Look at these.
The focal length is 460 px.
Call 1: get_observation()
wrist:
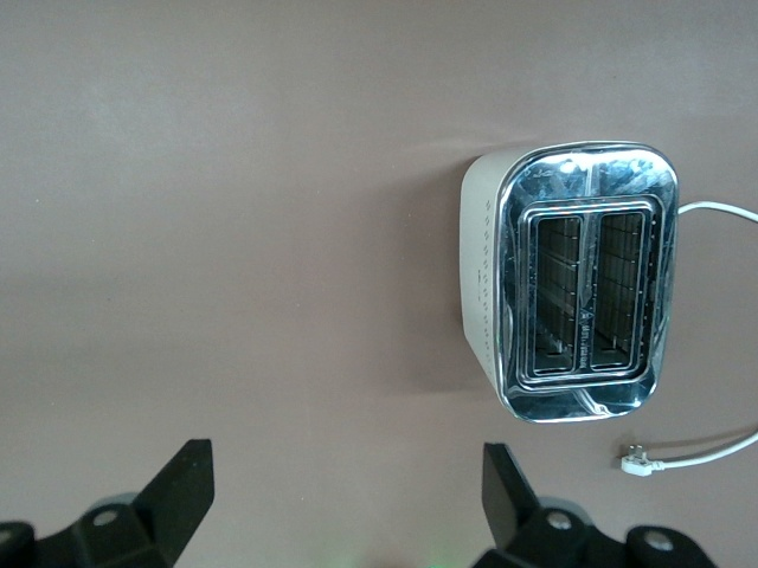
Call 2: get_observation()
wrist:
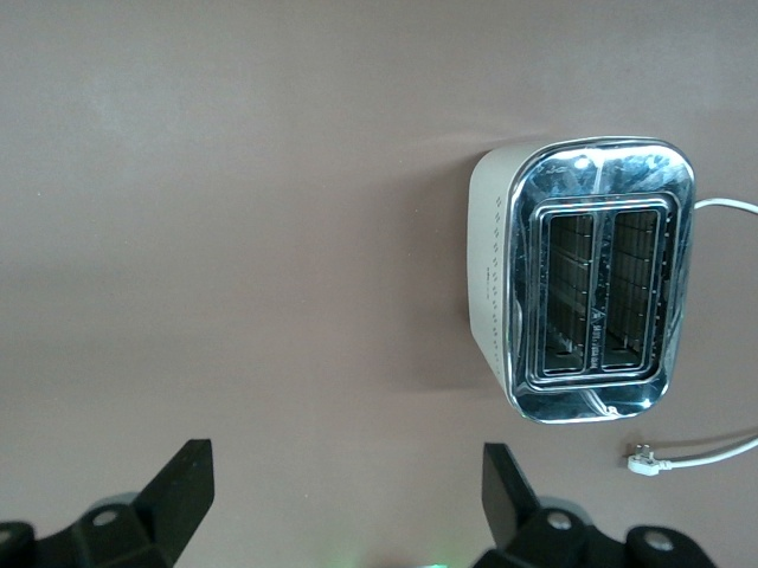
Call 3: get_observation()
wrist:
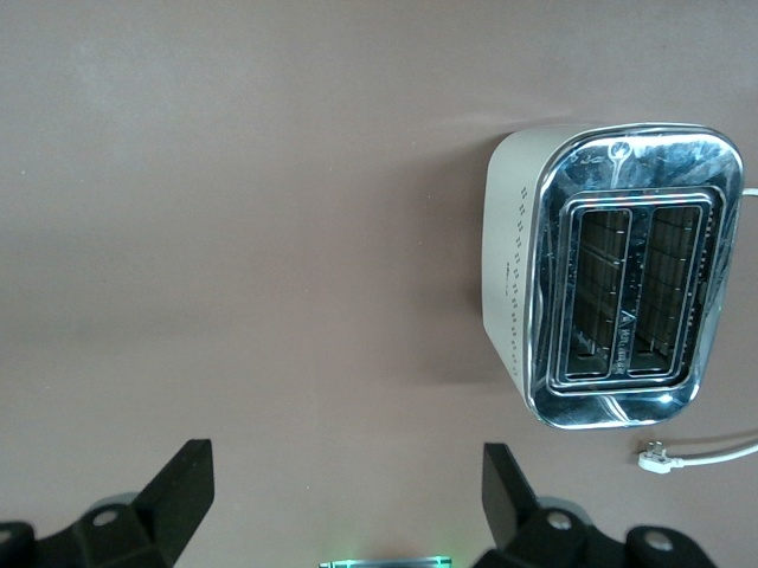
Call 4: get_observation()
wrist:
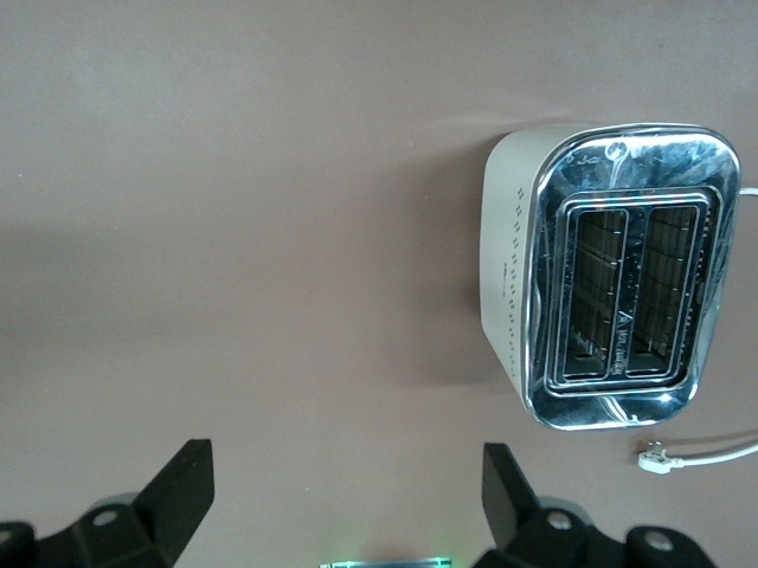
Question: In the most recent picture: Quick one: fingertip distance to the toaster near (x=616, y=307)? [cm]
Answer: 27.5 centimetres

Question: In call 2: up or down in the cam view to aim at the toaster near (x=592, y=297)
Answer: Up

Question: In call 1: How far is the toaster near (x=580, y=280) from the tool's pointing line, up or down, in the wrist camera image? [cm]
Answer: 3.9 centimetres up

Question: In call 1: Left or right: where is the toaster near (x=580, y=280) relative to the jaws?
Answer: Right

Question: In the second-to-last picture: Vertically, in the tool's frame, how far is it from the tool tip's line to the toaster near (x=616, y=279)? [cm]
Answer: 4.3 centimetres up

